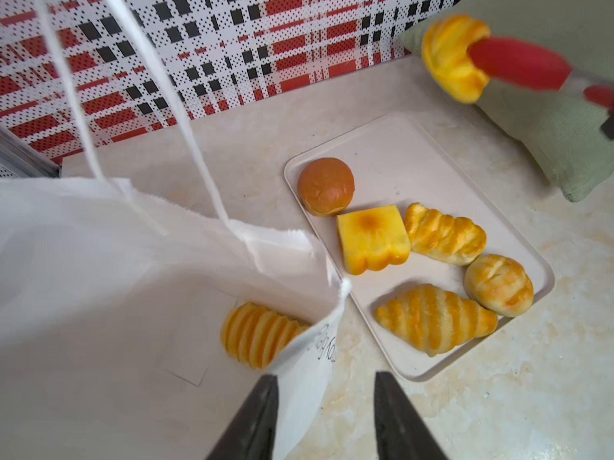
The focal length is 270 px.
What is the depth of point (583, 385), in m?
0.333
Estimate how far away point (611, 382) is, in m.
0.334
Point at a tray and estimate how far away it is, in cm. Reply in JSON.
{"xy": [405, 171], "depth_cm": 48.1}
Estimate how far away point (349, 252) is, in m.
0.367
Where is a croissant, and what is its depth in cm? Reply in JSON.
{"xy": [429, 317], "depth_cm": 32.7}
